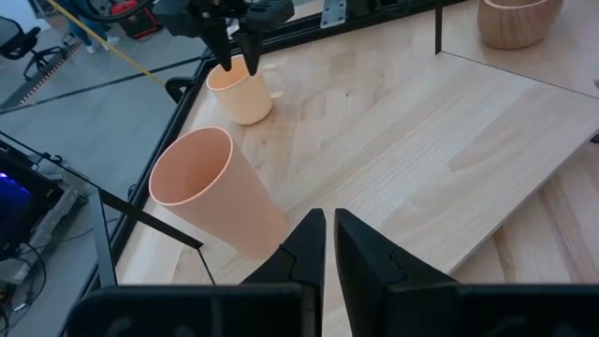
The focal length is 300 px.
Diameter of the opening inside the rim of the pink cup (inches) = 2.7 inches
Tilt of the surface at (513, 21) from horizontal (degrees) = 89°
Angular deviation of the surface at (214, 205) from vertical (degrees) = 1°
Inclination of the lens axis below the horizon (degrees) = 47°
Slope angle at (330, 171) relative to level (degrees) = 0°
